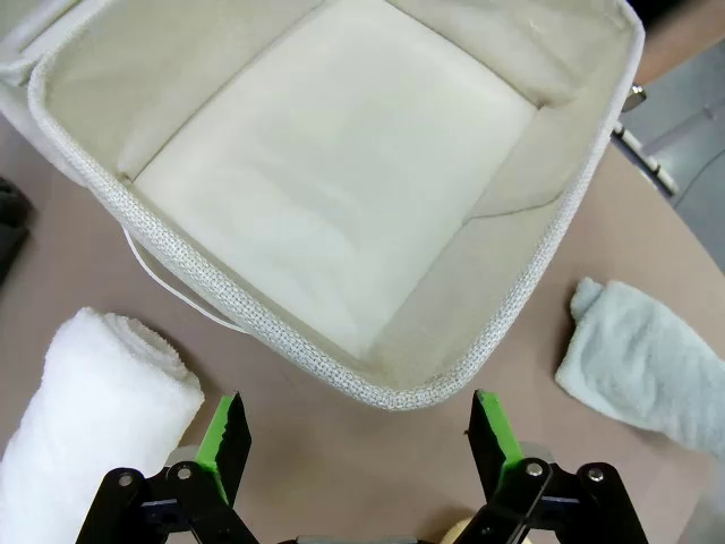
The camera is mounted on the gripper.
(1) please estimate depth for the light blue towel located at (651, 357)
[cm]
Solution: 22.1cm
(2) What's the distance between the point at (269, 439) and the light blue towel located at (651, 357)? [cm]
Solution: 25.2cm
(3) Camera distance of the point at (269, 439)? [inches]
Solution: 9.3in
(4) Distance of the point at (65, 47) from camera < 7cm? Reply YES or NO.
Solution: NO
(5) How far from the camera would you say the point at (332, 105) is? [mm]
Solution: 278mm
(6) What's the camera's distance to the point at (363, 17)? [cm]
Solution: 29.5cm
